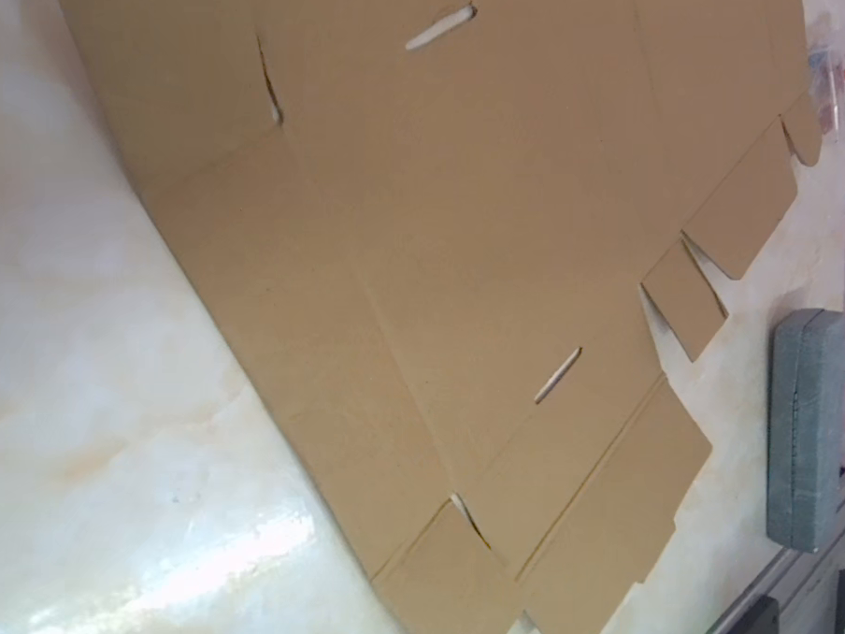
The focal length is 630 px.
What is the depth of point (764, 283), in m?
0.44
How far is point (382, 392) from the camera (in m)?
0.22
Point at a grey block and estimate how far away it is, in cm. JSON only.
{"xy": [811, 332], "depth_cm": 43.2}
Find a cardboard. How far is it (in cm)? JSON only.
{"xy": [437, 129], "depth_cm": 23.1}
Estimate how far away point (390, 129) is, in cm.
21.7
